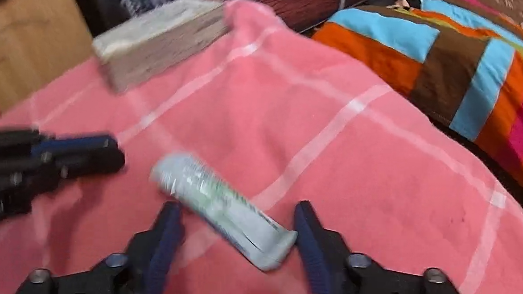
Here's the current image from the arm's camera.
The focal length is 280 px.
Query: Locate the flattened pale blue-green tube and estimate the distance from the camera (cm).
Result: <214, 196>, 12.3 centimeters
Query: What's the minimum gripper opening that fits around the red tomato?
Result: Red tomato not found
